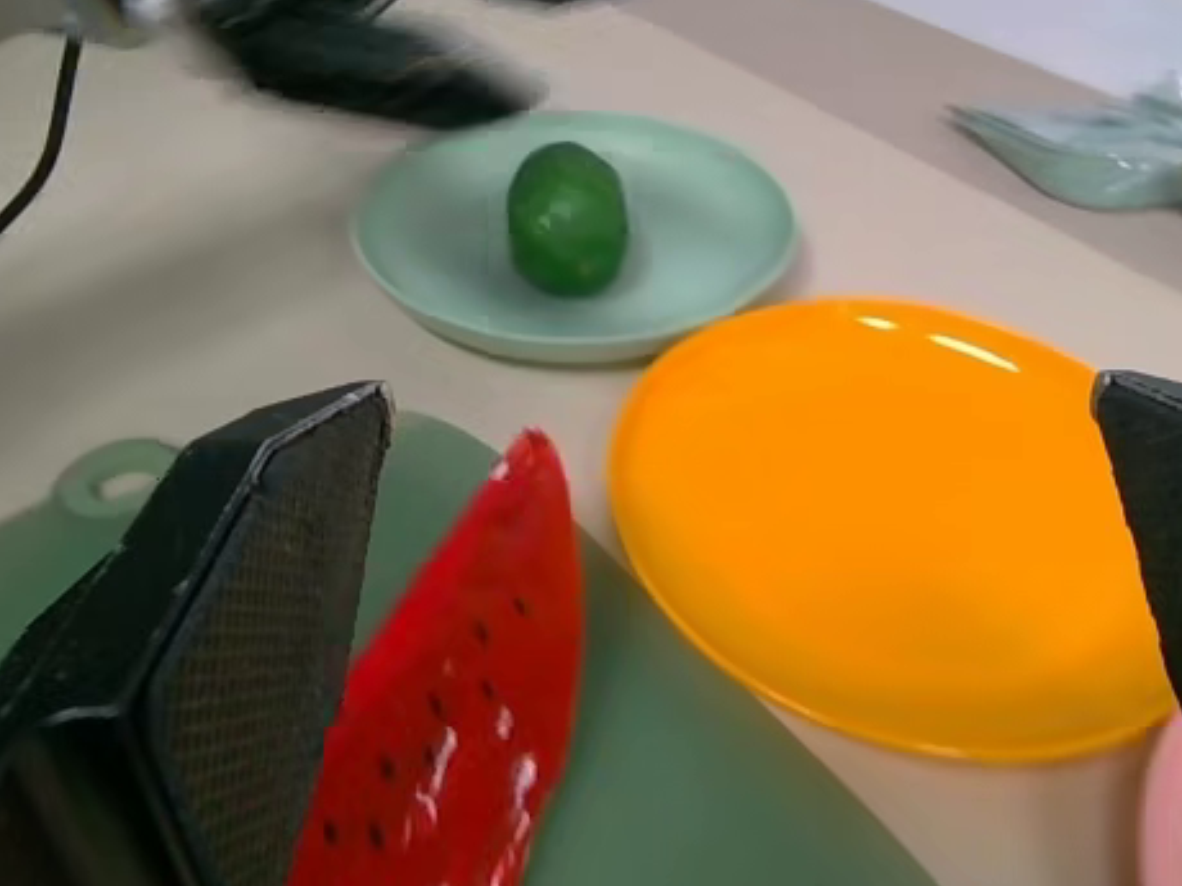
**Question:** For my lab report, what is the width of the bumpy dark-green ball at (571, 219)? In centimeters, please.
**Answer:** About 5.0cm across.

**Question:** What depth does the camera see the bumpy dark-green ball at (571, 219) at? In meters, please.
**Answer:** Depth: 0.415m.

